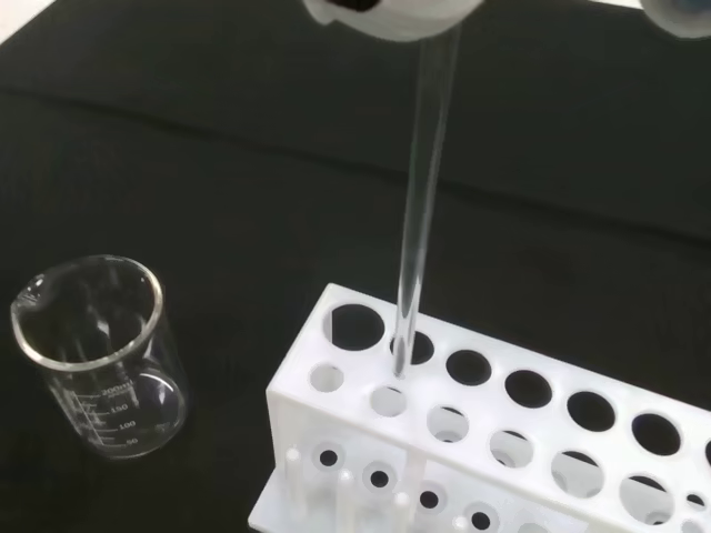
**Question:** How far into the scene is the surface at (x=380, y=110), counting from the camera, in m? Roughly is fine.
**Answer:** approximately 0.60 meters

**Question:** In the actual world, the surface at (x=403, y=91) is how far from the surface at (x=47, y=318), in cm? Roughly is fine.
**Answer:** approximately 39 centimeters

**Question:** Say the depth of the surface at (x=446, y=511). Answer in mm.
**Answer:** approximately 355 millimeters

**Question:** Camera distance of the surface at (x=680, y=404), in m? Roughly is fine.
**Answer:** approximately 0.31 meters

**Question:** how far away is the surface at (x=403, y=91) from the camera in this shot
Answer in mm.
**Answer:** approximately 618 millimeters

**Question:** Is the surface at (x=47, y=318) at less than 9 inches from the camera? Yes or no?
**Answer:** no

